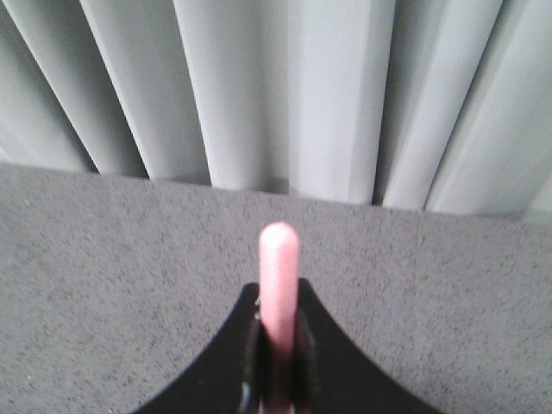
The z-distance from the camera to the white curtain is 357 millimetres.
